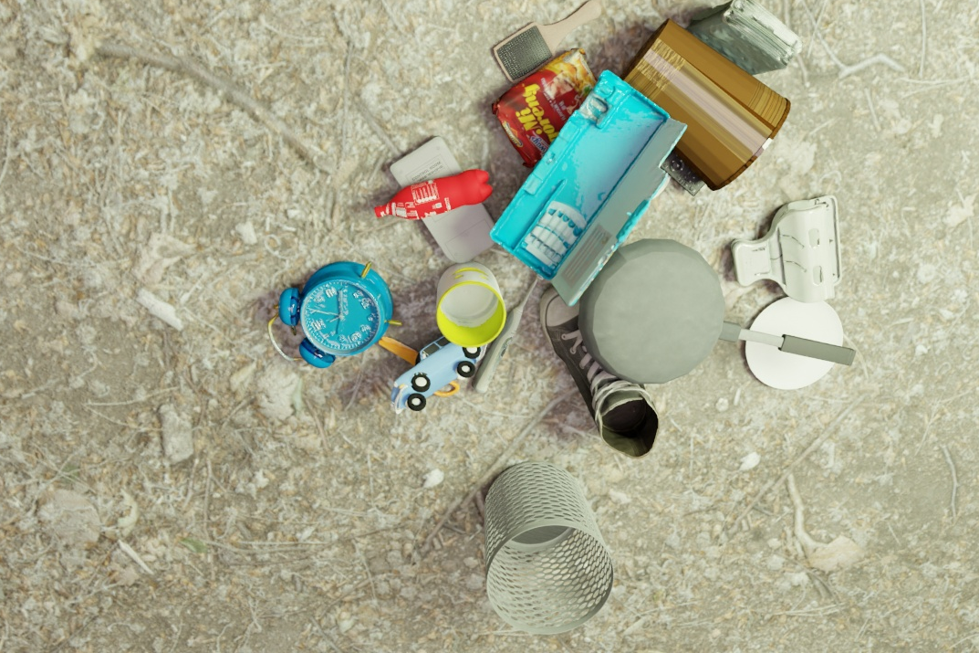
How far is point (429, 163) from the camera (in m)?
1.02
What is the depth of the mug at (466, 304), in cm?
103.2
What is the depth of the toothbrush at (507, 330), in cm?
109.2
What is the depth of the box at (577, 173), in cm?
92.6
